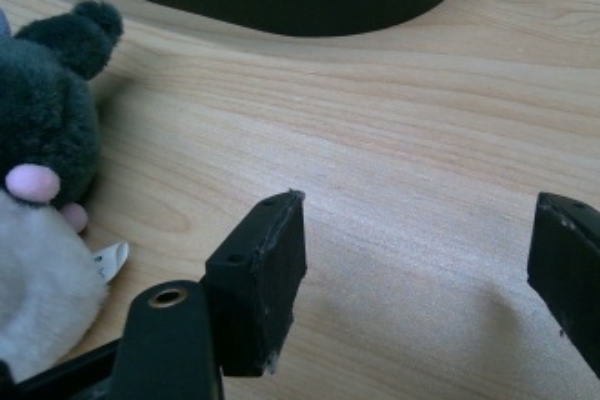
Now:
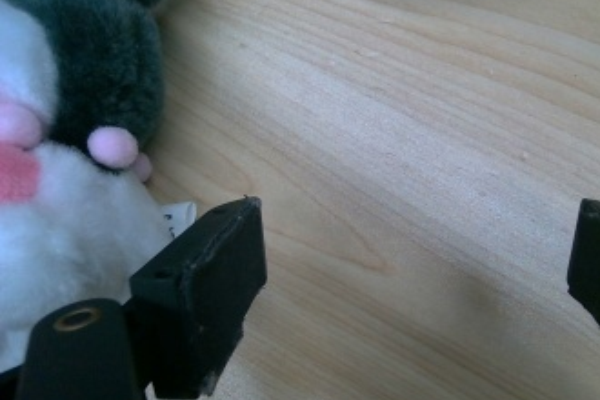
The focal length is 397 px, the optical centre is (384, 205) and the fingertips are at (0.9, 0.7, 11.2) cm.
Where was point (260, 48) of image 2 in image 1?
[197, 109]
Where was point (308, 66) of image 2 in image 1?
[240, 116]
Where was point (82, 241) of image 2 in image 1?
out of view
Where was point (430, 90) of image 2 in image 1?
[354, 118]
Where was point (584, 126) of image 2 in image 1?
[506, 125]
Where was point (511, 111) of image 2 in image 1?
[434, 124]
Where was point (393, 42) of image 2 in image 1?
[318, 87]
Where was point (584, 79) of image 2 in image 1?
[497, 88]
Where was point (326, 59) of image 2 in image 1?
[256, 108]
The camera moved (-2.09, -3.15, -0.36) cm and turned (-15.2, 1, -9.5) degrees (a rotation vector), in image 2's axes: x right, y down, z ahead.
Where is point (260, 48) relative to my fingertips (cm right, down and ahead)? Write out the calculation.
Same point in image 1: (197, 109)
Lens distortion: small
Without the rotation = (197, 109) rotated by (15.2, -1, 9.5) degrees = (195, -50)
Disparity in y = -50 - 48 = -98 px
Pixels from centre = -50 - 205 = -255 px
Depth = (focal length · move down - pixels from centre · move ahead) / disparity = (397 · (-3.15) - (-255) · (-0.36)) / (-98) = (-1250.55 - 91.8) / (-98) = -1342.35 / (-98) = 13.7 cm
Right of the camera = (x - centre x) · depth / focal length = (260 - 384) · 13.7 / 397 = -4.3 cm
Down from the camera = (y - centre y) · depth / focal length = (48 - 205) · 13.7 / 397 = -5.4 cm
Offset = (right, down, depth) - fingertips = (-4.3, -5.4, 13.7) - (0.9, 0.7, 11.2) = (-5.2, -6.1, 2.5) cm
Is that point where the fingertips would close? no
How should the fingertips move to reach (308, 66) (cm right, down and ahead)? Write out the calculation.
Same point in image 1: (240, 116)
Lens distortion: small
Without the rotation = (240, 116) rotated by (15.2, -1, 9.5) degrees = (243, -33)
Disparity in y = -33 - 66 = -99 px
Pixels from centre = -33 - 205 = -238 px
Depth = (focal length · move down - pixels from centre · move ahead) / disparity = (397 · (-3.15) - (-238) · (-0.36)) / (-99) = (-1250.55 - 85.68) / (-99) = -1336.23 / (-99) = 13.5 cm
Right of the camera = (x - centre x) · depth / focal length = (308 - 384) · 13.5 / 397 = -2.6 cm
Down from the camera = (y - centre y) · depth / focal length = (66 - 205) · 13.5 / 397 = -4.7 cm
Offset = (right, down, depth) - fingertips = (-2.6, -4.7, 13.5) - (0.9, 0.7, 11.2) = (-3.5, -5.4, 2.3) cm
Is that point where the fingertips would close? no
